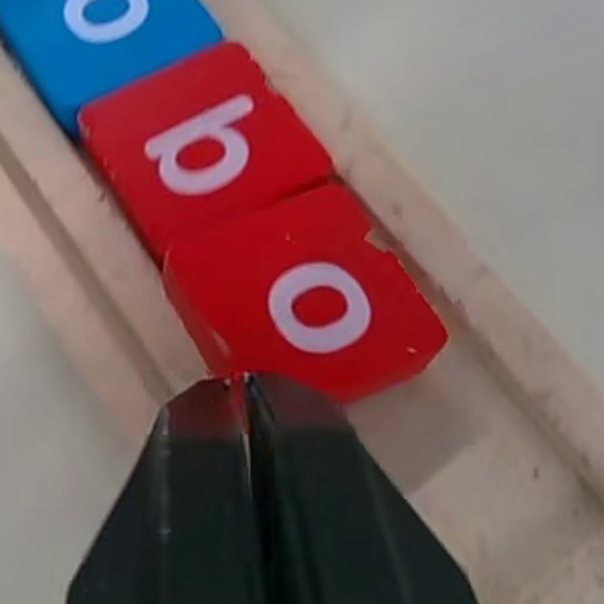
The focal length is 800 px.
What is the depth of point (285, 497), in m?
0.068
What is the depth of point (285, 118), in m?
0.129
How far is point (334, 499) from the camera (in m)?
0.068
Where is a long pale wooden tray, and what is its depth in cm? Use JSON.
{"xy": [558, 514], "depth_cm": 11.1}
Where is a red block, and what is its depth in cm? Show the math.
Position in the image: (287, 287)
Edge pixels: (203, 353), (394, 258)
Apparent size = sqrt((394 - 203)^2 + (353 - 258)^2) = 213 px
True size: about 3.1 cm
Depth = focal length * true size / apparent size = 800 * 3.1 / 213 = 11.6 cm
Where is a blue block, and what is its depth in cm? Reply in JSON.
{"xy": [104, 15], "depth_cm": 13.9}
